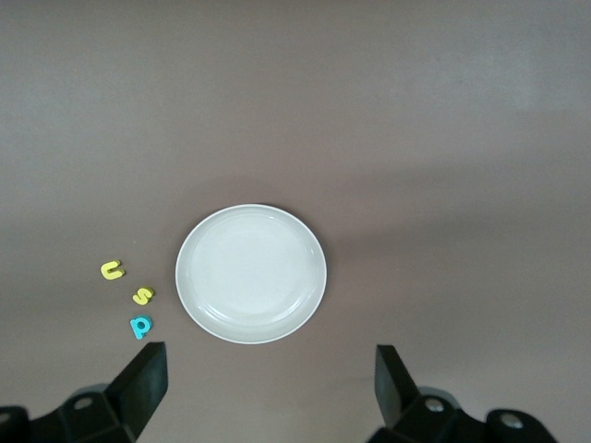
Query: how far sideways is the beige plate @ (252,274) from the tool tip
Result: left: 4.8 cm
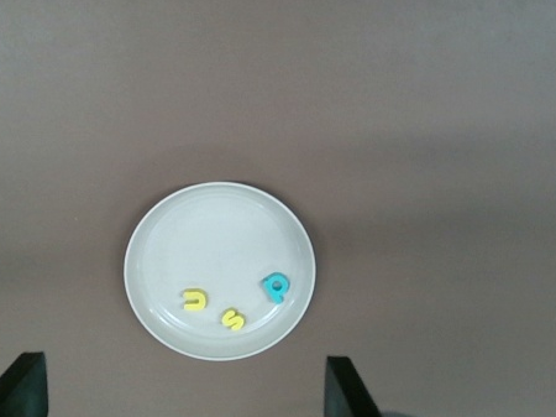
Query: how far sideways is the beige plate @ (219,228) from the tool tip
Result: right: 1.1 cm
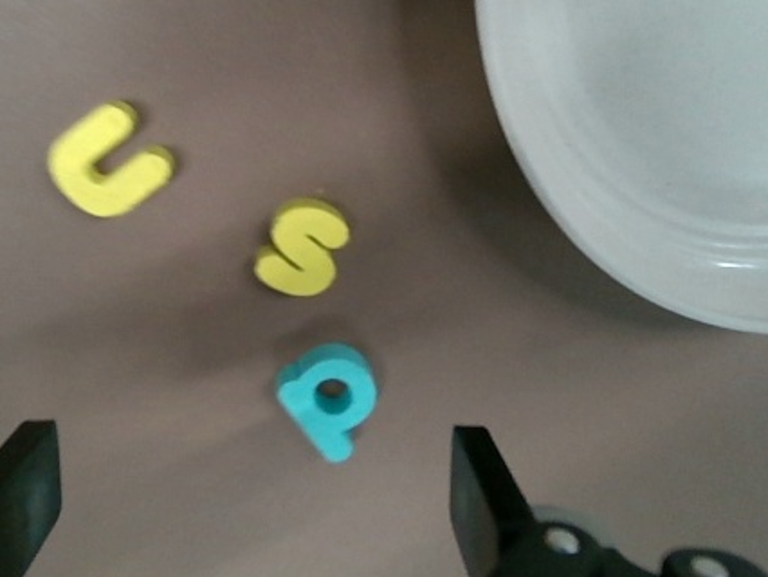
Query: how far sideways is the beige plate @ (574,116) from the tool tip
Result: right: 7.7 cm
